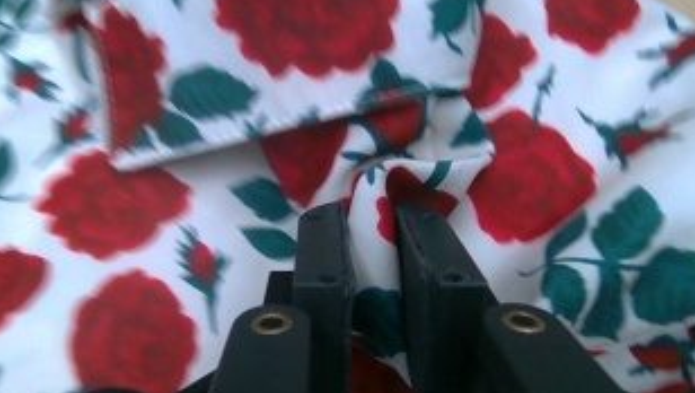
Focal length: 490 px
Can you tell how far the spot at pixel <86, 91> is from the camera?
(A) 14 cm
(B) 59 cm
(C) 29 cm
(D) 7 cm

A

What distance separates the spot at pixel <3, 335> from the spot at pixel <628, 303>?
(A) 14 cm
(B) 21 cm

A

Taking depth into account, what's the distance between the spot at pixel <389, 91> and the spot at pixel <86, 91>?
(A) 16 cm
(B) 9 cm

B

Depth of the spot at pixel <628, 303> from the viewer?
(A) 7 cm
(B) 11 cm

B

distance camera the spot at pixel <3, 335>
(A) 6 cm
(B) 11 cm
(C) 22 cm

B

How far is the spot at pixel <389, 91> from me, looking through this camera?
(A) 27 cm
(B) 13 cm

B

